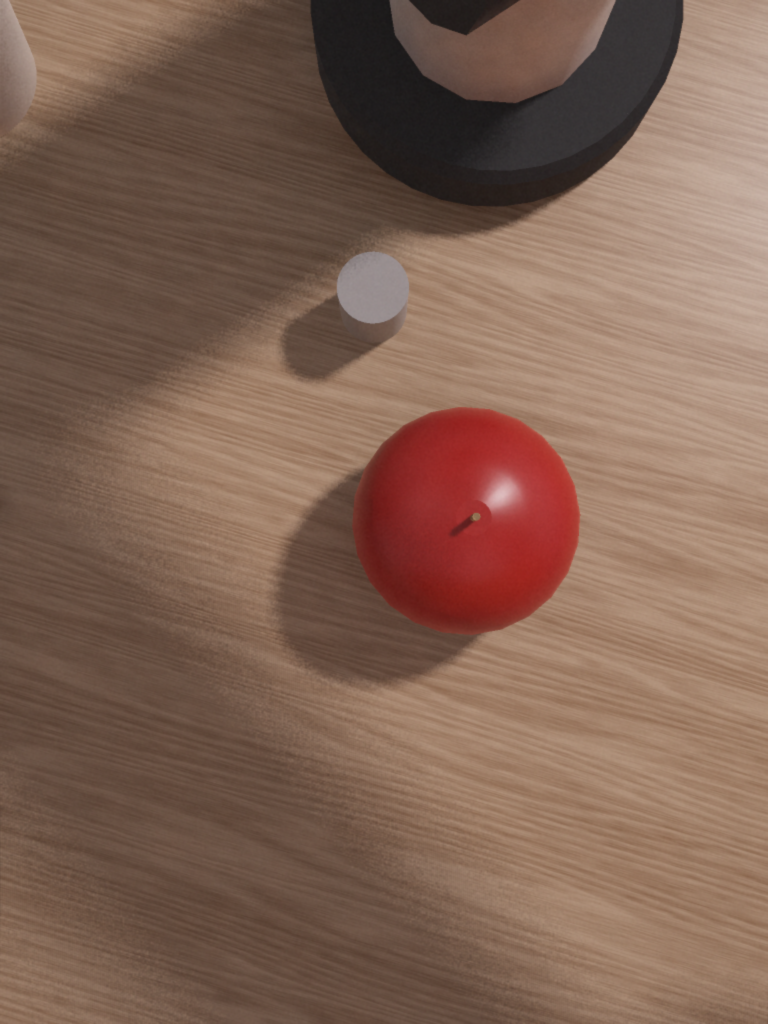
i need the depth for the spot at column 536, row 569
(Unit: cm) Answer: approx. 37.9 cm
What's the length of the vector from the spot at column 349, row 547 to the cylinder at column 373, row 296 in cm? Answer: approx. 10.2 cm
I need to know: is the cylinder at column 373, row 296 over 100 cm from the camera? Answer: no
what is distance between the spot at column 373, row 48 and the spot at column 233, row 209
(Unit: cm) Answer: approx. 8.5 cm
